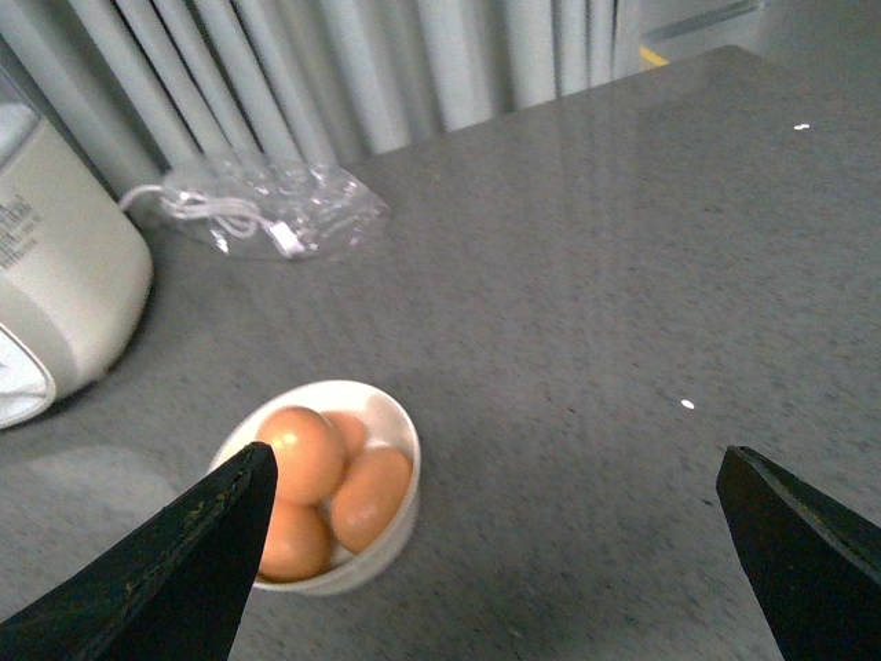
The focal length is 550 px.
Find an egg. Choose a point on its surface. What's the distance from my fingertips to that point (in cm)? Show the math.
Where the fingertips would meet: pixel (484, 460), depth ≈ 10.0 cm
Egg: pixel (368, 499), depth ≈ 26.9 cm
Ahead = object depth − fingertip depth = 26.9 − 10.0 = 16.9 cm
Right of the fingertips ≈ -4.4 cm
Down from the fingertips ≈ 5.7 cm
Total distance = √(ahead² + right² + down²) = √(16.9² + (-4.4)² + 5.7²) = 18.4 cm
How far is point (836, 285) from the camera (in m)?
0.35
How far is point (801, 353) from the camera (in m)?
0.32
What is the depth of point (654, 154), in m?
0.50
